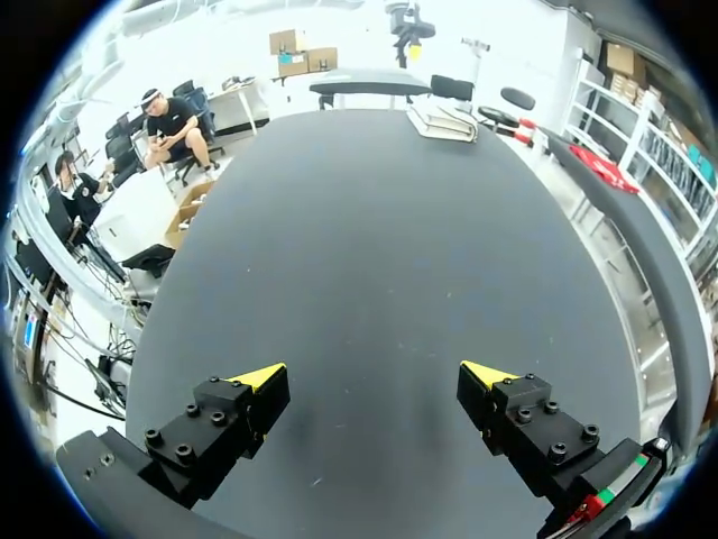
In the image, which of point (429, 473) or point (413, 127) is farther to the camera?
point (413, 127)

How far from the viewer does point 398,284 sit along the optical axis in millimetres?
245

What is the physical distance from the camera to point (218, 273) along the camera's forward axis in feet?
0.81

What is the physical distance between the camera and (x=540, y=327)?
0.718ft

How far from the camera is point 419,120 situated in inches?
19.34

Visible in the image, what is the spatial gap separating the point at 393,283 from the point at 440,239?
0.09 metres

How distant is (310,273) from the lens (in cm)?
25.0

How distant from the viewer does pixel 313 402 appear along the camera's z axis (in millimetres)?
176

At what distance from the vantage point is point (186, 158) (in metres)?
1.59

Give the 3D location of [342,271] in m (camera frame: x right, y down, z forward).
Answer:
(-0.032, -0.008, 0.252)

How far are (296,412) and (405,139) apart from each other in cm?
52.9

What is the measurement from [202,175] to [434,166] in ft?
8.10

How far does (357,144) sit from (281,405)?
1.572ft

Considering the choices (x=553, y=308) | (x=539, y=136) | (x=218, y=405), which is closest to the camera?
(x=218, y=405)

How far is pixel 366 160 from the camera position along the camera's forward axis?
394mm

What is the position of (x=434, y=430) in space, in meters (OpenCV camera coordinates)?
(0.052, 0.127, 0.165)

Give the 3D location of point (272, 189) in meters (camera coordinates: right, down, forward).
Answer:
(-0.162, -0.145, 0.341)

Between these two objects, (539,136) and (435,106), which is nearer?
(435,106)

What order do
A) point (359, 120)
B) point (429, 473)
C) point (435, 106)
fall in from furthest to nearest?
point (359, 120) > point (435, 106) > point (429, 473)

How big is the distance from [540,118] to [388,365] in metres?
3.83

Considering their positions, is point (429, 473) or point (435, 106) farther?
point (435, 106)

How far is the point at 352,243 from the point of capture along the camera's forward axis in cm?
27.5

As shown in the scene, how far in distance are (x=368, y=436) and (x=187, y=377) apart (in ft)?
0.61
